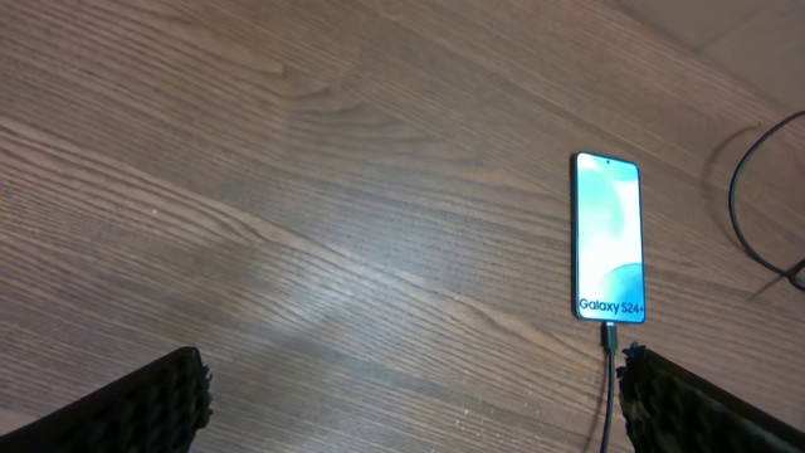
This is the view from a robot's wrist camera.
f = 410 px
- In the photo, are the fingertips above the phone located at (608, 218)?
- No
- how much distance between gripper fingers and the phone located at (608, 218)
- Around 35.1 centimeters
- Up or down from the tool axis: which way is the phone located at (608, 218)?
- Down
